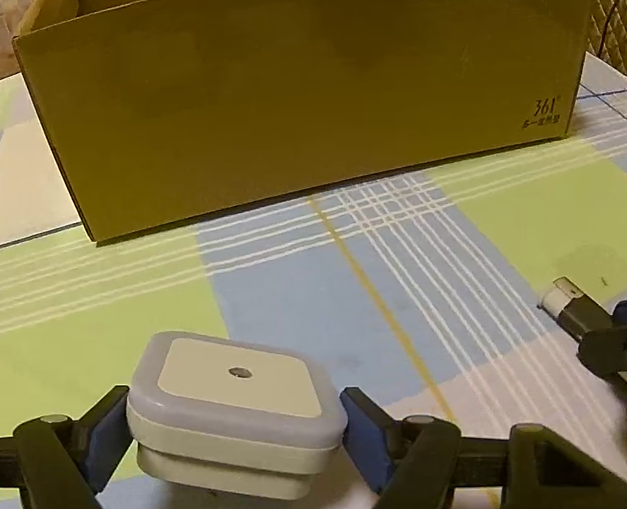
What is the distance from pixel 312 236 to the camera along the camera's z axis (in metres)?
0.267

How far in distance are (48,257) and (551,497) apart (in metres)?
0.275

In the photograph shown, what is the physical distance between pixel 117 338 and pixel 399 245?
148mm

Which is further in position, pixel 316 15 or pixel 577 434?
pixel 316 15

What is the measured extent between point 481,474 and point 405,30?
0.214m

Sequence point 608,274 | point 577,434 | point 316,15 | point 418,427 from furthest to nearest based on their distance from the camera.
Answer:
point 608,274
point 316,15
point 577,434
point 418,427

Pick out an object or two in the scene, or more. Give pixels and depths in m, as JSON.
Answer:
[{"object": "lighter", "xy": [572, 305], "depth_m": 0.211}, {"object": "round table", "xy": [90, 305], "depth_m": 0.234}, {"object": "white square plug-in night light", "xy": [234, 406], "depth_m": 0.120}, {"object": "open cardboard box", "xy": [305, 102], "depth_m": 0.249}]

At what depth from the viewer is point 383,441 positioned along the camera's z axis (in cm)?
10.6

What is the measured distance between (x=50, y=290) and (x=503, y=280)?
23.6 cm

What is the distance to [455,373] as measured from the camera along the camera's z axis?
20.3cm

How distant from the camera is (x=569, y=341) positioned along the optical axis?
0.693 feet

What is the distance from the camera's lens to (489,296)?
0.765ft

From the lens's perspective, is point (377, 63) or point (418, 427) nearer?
point (418, 427)

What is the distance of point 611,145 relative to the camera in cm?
33.2

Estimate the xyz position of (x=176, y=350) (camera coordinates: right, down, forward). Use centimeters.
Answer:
(-4.0, 2.8, 14.2)

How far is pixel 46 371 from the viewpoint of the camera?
0.672 feet

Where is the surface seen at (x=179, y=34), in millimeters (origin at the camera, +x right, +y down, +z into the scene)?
(-56, -98, 202)

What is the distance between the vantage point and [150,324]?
226mm
